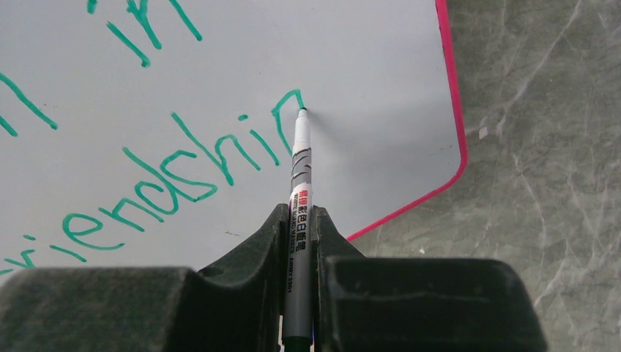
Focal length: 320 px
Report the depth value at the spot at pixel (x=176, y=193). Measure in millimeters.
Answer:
Around 198 millimeters.
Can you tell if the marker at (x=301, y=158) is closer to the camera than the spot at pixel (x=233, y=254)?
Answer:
no
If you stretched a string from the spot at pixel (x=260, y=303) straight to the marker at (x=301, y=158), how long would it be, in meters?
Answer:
Roughly 0.096 meters in a straight line.
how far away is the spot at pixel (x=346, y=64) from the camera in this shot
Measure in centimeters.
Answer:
The spot at pixel (x=346, y=64) sits about 16.5 centimeters away.
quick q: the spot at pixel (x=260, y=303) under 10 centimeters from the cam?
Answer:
yes
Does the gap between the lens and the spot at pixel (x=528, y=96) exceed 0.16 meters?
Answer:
yes
